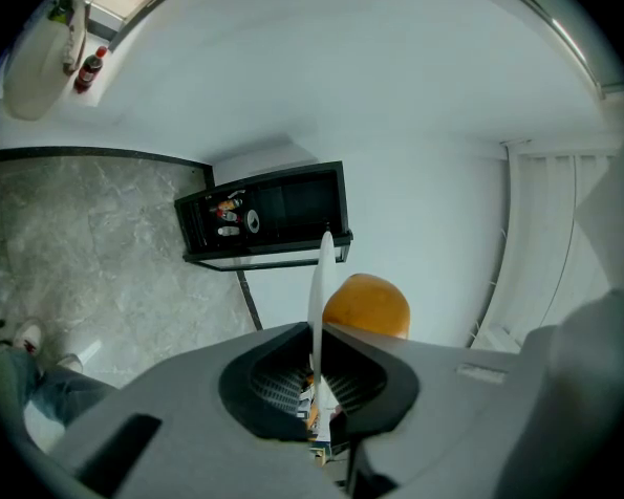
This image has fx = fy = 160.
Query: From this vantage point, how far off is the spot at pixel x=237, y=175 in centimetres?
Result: about 104.3 cm
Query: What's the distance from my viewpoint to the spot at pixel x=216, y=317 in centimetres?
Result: about 108.5 cm
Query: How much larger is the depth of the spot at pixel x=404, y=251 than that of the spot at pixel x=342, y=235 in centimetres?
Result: about 42.1 cm
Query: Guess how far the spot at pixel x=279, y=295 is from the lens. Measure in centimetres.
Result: about 138.8 cm
